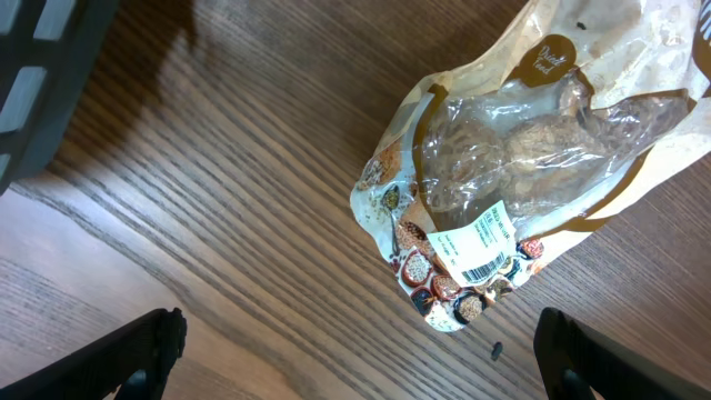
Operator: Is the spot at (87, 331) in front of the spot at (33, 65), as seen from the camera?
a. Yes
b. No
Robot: b
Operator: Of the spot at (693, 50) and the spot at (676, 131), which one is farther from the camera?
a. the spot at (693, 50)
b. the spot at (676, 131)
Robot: b
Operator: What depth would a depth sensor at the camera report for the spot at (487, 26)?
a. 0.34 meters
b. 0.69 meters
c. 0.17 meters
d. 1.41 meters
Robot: c
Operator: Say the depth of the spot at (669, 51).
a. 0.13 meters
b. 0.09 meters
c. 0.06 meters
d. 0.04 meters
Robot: a
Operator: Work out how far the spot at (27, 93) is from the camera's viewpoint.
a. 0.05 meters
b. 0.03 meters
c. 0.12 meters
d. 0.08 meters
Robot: c
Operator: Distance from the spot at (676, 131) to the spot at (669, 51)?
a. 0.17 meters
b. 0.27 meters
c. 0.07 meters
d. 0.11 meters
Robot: c
